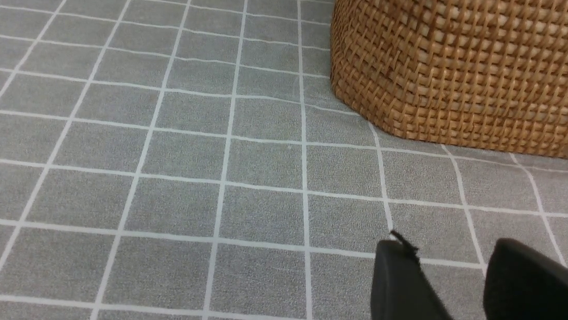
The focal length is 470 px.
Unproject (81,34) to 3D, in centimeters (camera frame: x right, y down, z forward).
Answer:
(-14.9, -9.3, 34.1)

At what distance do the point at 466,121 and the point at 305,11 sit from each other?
187 millimetres

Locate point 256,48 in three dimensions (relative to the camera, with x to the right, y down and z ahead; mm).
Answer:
(-21, -87, 364)

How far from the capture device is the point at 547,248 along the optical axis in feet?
0.874

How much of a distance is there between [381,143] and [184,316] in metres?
0.166

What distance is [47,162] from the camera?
25.1 centimetres

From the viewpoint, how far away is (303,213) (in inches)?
10.05

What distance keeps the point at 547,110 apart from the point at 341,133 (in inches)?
4.91

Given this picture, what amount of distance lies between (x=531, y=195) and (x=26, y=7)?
1.245 feet

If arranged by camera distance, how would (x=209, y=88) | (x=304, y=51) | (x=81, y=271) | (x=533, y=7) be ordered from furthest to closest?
(x=304, y=51)
(x=209, y=88)
(x=533, y=7)
(x=81, y=271)

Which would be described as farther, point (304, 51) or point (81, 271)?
point (304, 51)

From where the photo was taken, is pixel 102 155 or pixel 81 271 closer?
pixel 81 271

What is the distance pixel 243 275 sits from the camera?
0.222 metres

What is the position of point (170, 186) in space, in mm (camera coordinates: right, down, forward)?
(-62, 14, 254)

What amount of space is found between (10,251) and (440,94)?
0.245 m

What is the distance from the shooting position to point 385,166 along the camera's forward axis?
0.956 ft

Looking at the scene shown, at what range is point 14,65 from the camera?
11.96 inches

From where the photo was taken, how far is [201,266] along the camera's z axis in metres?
0.222

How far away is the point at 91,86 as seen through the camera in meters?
0.301

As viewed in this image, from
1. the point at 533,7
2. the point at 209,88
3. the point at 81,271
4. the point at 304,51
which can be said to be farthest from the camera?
the point at 304,51

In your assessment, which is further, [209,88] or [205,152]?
[209,88]

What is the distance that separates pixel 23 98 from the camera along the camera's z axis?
283 mm

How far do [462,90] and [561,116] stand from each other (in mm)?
66
